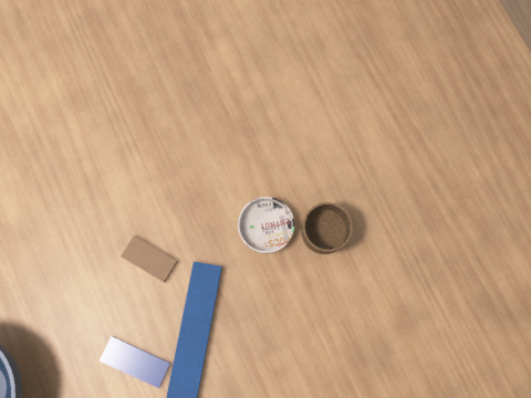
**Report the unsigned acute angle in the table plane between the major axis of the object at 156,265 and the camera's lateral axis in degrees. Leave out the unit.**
30

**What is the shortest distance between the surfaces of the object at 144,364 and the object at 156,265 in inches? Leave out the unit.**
3.1

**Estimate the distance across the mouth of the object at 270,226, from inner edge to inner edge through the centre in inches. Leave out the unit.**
2.4

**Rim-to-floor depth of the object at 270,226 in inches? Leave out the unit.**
0.5

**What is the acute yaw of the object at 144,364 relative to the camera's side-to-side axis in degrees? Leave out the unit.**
24

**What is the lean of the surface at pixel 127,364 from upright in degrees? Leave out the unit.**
90

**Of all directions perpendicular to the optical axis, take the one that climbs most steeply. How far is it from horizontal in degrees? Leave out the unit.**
11

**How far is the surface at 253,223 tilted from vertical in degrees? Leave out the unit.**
90

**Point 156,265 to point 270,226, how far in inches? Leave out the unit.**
5.5

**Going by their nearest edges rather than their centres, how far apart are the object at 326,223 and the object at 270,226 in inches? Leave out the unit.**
0.3

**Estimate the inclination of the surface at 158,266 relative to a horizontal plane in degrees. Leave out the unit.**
0

